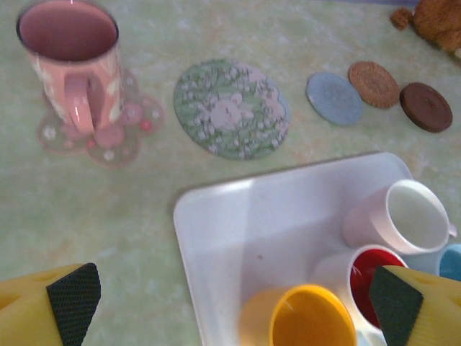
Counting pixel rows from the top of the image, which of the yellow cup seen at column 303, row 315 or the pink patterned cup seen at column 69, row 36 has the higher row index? the yellow cup
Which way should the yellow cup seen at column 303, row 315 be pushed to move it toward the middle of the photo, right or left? left
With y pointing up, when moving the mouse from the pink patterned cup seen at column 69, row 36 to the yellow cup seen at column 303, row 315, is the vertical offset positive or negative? negative
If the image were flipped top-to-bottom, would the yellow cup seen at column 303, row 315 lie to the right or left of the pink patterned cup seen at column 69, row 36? right
